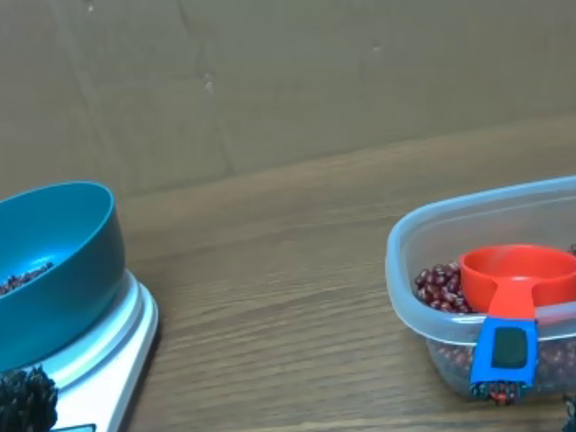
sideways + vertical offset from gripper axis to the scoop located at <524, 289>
Aligning the claw with the scoop located at <524, 289> in the tool frame takes 10.0 centimeters right and 7.5 centimeters down.
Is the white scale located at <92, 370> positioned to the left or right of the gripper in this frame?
The answer is left.
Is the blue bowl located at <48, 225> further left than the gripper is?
yes
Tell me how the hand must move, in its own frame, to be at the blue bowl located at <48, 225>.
The gripper should go 22.7 centimeters left, 13.0 centimeters down and 32.5 centimeters forward.
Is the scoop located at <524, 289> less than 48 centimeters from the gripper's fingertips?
yes
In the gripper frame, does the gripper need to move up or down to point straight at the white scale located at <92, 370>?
Move the gripper down.
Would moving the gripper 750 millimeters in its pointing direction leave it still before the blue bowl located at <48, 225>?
no
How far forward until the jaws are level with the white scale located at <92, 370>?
That'd be 20.0 centimeters.
